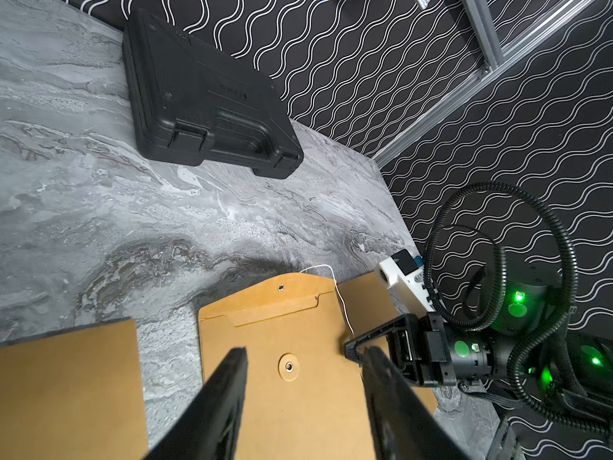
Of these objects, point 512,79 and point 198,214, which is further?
point 512,79

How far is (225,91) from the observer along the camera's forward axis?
339mm

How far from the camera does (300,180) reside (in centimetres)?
49.0

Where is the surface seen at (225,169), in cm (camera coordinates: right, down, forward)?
(-11.7, -8.3, 36.9)

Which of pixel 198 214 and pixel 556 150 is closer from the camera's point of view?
pixel 198 214

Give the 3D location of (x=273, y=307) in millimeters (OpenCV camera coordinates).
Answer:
(-39, 85, 307)

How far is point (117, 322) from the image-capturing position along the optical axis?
0.700 feet

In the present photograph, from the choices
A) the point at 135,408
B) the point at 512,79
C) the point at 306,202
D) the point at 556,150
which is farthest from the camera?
the point at 512,79

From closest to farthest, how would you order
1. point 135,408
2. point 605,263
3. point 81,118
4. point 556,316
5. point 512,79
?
point 135,408 → point 556,316 → point 81,118 → point 605,263 → point 512,79

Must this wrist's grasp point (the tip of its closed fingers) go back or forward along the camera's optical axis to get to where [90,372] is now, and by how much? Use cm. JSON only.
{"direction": "forward", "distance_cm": 9.1}

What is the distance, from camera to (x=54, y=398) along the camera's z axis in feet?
0.565

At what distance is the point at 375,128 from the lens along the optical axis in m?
0.766

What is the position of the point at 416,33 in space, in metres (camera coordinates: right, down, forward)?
(0.243, -0.407, 0.550)

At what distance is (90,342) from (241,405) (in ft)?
0.559

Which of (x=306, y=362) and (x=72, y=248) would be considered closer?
(x=72, y=248)

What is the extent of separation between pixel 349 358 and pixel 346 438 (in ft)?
0.247

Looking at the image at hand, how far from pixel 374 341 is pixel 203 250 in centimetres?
22.5

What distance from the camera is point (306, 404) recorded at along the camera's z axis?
286 millimetres

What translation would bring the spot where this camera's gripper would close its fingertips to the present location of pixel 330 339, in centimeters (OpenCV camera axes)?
(3.1, 8.5, 24.1)

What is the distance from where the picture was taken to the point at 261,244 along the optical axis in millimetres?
353

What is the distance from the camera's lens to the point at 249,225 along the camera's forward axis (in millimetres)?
353

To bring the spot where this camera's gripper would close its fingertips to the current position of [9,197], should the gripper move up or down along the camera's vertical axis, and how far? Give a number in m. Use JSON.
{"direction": "up", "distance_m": 0.069}

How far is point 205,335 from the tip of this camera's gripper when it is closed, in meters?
0.187

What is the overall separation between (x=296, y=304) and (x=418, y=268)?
6.44 inches

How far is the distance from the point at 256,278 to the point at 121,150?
0.201 metres

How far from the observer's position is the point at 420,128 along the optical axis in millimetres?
805

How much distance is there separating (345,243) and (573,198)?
523 mm
